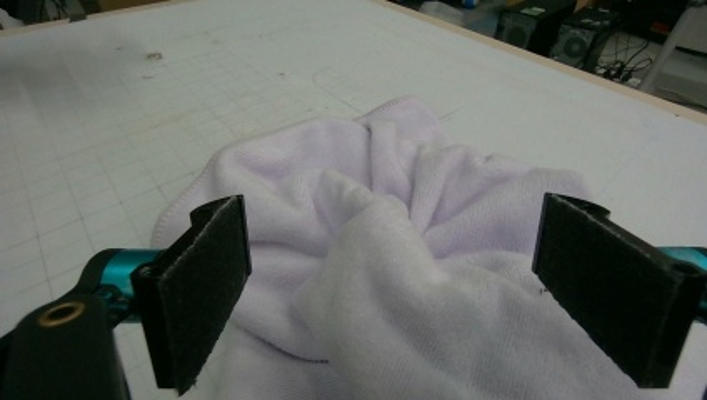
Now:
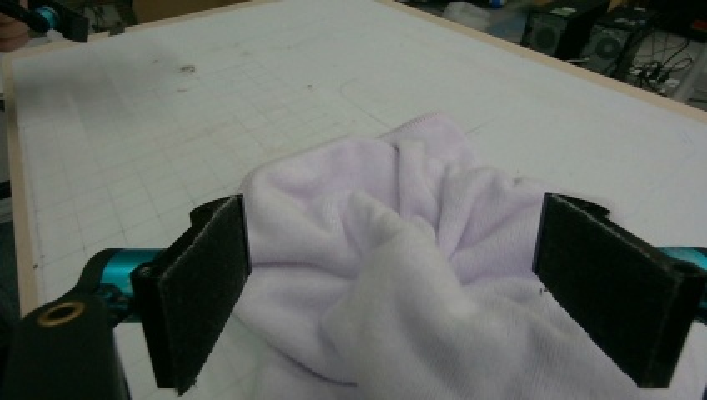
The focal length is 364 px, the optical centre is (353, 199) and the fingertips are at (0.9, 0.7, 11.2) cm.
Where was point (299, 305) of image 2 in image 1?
[268, 284]
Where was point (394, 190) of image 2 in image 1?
[366, 170]
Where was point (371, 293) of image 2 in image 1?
[342, 265]
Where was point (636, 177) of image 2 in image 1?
[603, 158]
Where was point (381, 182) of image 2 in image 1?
[353, 162]
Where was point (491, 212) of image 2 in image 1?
[463, 188]
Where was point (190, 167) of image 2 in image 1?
[156, 153]
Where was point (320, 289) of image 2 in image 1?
[291, 268]
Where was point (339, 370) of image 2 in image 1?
[310, 348]
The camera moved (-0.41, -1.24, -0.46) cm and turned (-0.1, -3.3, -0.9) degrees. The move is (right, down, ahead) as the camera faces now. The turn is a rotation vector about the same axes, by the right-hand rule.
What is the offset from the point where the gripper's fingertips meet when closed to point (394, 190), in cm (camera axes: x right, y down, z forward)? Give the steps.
In image 1: (366, 170)
Lens distortion: small
Without the rotation = (366, 170) rotated by (0.1, 3.3, 0.9) degrees = (388, 170)
Shift in y = 170 − 190 = -20 px
Pixels from centre = 170 − 199 = -29 px
Depth = (focal length × move down − pixels from centre × move ahead) ÷ shift = (364 × (-1.24) − (-29) × (-0.46)) ÷ (-20) = (-451.36 − 13.34) ÷ (-20) = -464.7 ÷ (-20) = 23.2 cm
Right of the camera = (x − centre x) × depth ÷ focal length = (394 − 353) × 23.2 ÷ 364 = 2.6 cm
Down from the camera = (y − centre y) × depth ÷ focal length = (190 − 199) × 23.2 ÷ 364 = -0.6 cm
Offset = (right, down, depth) − fingertips = (2.6, -0.6, 23.2) − (0.9, 0.7, 11.2) = (1.7, -1.3, 12.0) cm
Would closing now pinch that exact spot? no
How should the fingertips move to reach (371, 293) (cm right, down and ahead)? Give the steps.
In image 1: (342, 265)
Lens distortion: small
Without the rotation = (342, 265) rotated by (0.1, 3.3, 0.9) degrees = (362, 264)
Shift in y = 264 − 293 = -29 px
Pixels from centre = 264 − 199 = 65 px
Depth = (focal length × move down − pixels from centre × move ahead) ÷ shift = (364 × (-1.24) − 65 × (-0.46)) ÷ (-29) = (-451.36 − (-29.9)) ÷ (-29) = -421.46 ÷ (-29) = 14.5 cm
Right of the camera = (x − centre x) × depth ÷ focal length = (371 − 353) × 14.5 ÷ 364 = 0.7 cm
Down from the camera = (y − centre y) × depth ÷ focal length = (293 − 199) × 14.5 ÷ 364 = 3.7 cm
Offset = (right, down, depth) − fingertips = (0.7, 3.7, 14.5) − (0.9, 0.7, 11.2) = (-0.2, 3.0, 3.3) cm
Would closing now pinch that exact spot? no
